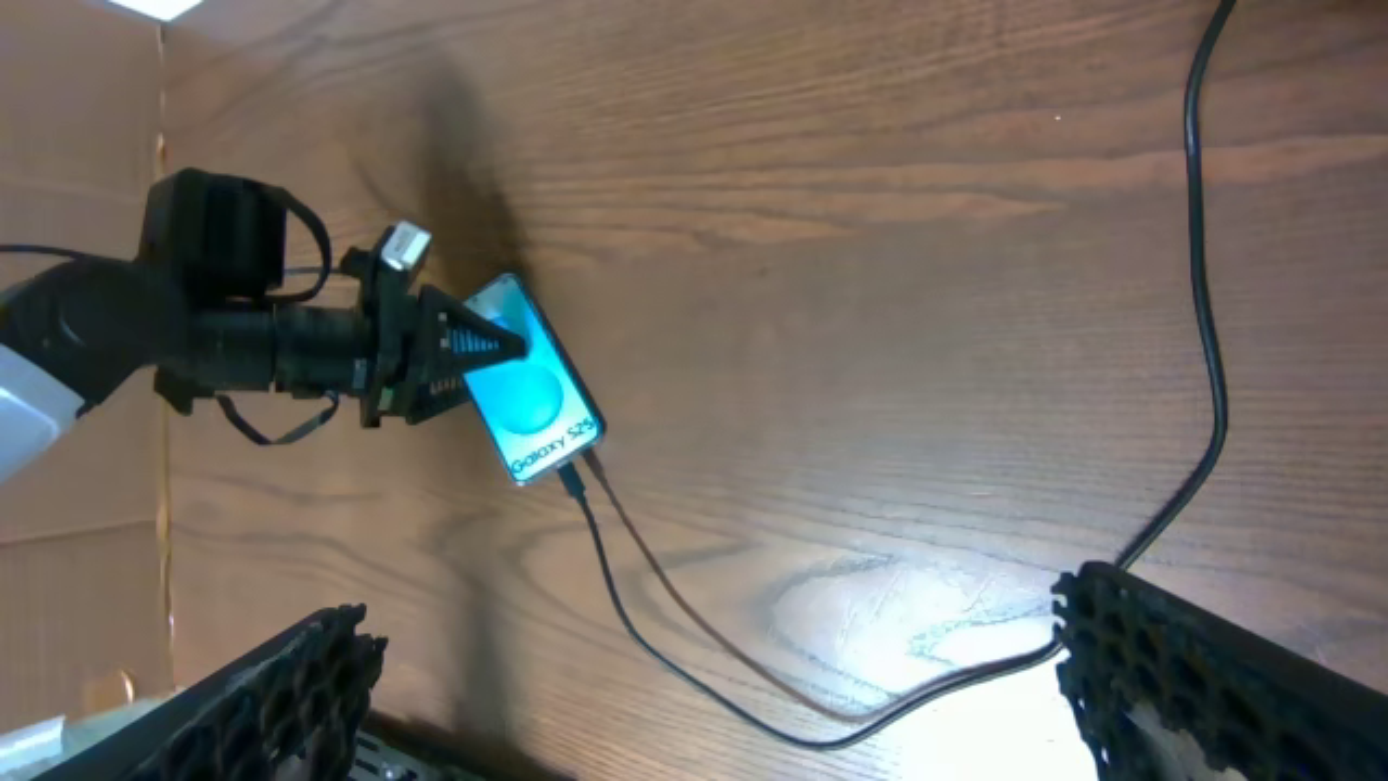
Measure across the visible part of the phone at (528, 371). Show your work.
Physical size ≈ 7.5 cm
Edges: (476, 402), (564, 351)
Size in pixels = √((564 - 476)² + (402 - 351)²) = 102 px
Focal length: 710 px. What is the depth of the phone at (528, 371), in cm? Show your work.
Distance from the camera = focal length × physical size / size in pixels = 710 × 7.5 / 102 = 52.2 cm
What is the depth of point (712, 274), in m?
0.441
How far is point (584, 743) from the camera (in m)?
0.505
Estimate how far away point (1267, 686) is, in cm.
6.1
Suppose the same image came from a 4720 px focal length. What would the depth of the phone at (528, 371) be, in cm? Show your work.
Distance from the camera = focal length × physical size / size in pixels = 4720 × 7.5 / 102 = 347.1 cm
